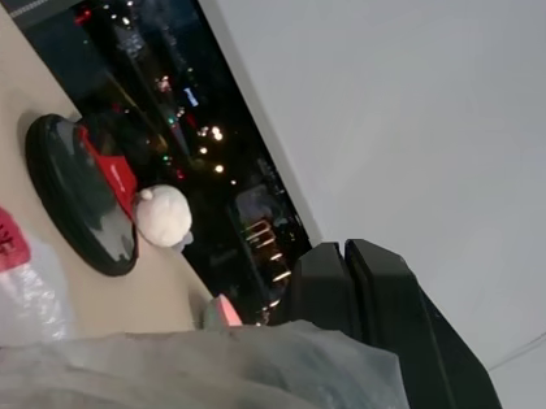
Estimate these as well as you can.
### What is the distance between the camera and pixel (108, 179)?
60.5 cm

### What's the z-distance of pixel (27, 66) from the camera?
59.2 cm

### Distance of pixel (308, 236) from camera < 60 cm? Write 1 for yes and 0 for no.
0

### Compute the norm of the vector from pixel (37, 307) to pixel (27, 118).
34.6 cm

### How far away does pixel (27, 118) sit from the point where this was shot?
51.0 cm

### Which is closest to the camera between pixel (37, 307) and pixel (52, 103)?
pixel (37, 307)

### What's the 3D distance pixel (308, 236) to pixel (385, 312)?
103.5 cm

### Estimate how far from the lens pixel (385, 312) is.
7.1 cm

